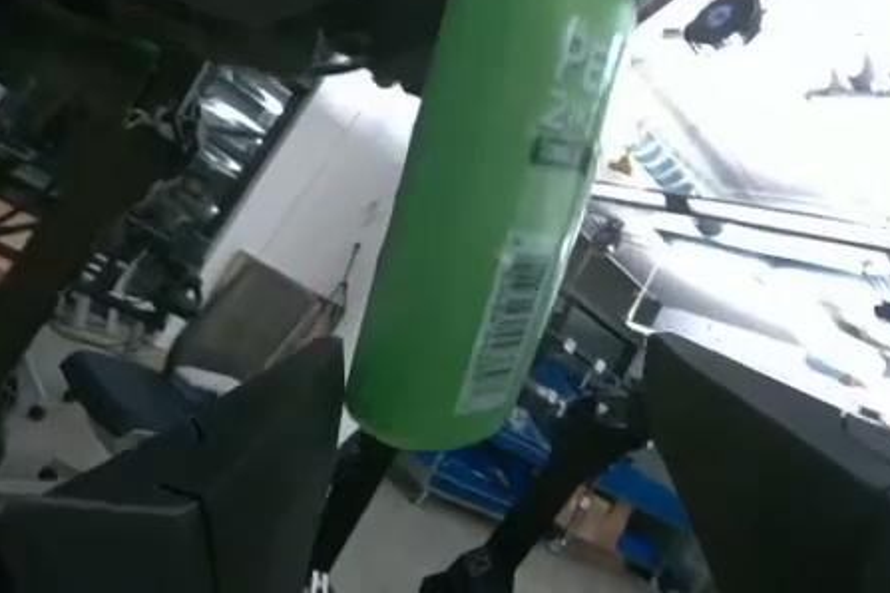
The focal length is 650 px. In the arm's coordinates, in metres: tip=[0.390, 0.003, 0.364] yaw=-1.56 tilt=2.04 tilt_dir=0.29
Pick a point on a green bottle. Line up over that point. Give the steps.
Green bottle: at (540, 14)
Going straight down, the gripper lands at: (499, 361)
Offset right in the image ≈ -0.019 m (as if seen from straight overhead; perspective puts the point's pixel right of the landing spot)
Offset up in the image ≈ -0.029 m (as if seen from straight overhead; perspective puts the point's pixel above the landing spot)
Image right, in the arm's axes = (cos(yaw), sin(yaw)) = (cos(-1.56), sin(-1.56)) = (0.011, -1.000)
Image up, in the arm's axes = (-sin(yaw), cos(yaw)) = (1.000, 0.011)
Move = offset right × image right + offset up × image up = -0.019 × (0.011, -1.000) + (-0.029) × (1.000, 0.011) = (-0.029, 0.019) m
Goal = tip + move = (0.390, 0.003) + (-0.029, 0.019) = (0.361, 0.022) m
Distance to move = √((-0.029)² + 0.019²) = 0.035 m
Already lined up (within 0.02 m)? 0.035 ≥ 0.02, so no
